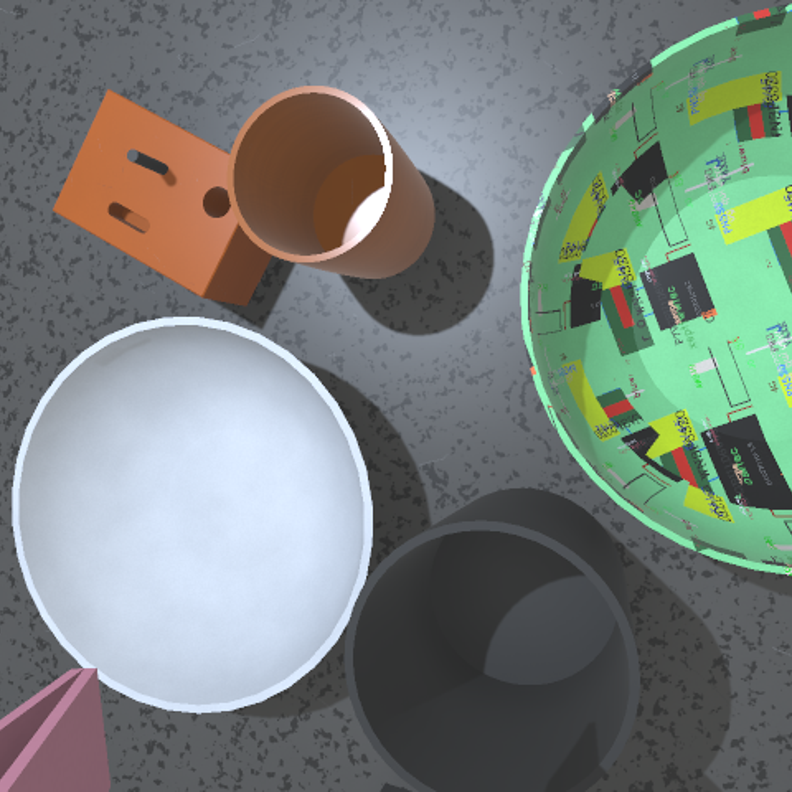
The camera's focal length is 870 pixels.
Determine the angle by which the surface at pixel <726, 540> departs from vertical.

7 deg

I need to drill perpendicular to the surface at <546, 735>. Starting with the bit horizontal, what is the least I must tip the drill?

2 deg

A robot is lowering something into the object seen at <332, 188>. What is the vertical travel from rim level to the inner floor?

6.7 centimetres

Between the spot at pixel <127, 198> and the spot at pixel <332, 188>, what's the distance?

7.7 centimetres

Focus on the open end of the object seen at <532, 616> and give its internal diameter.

7.6 centimetres

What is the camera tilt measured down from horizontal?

75 deg

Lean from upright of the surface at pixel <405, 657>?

2 deg

